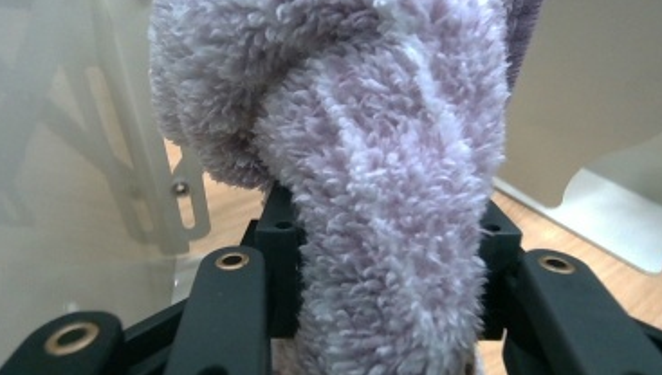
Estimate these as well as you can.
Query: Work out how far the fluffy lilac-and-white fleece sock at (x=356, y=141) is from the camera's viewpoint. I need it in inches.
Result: Around 2.9 inches.
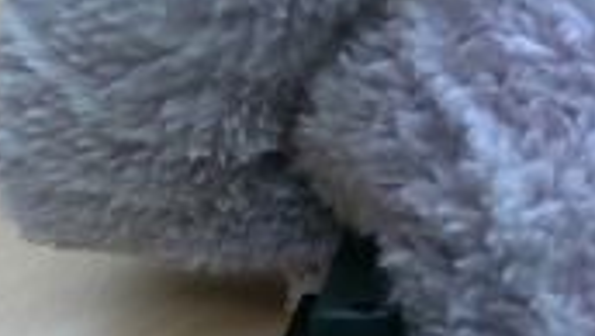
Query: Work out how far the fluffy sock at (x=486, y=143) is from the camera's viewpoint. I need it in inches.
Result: Around 2.7 inches.
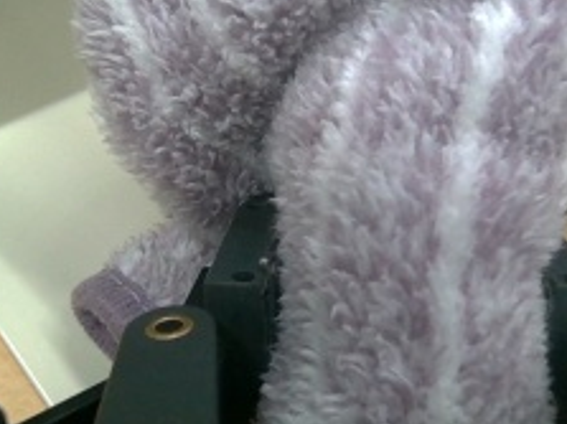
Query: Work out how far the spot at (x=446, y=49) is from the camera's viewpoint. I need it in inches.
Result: Around 2.7 inches.
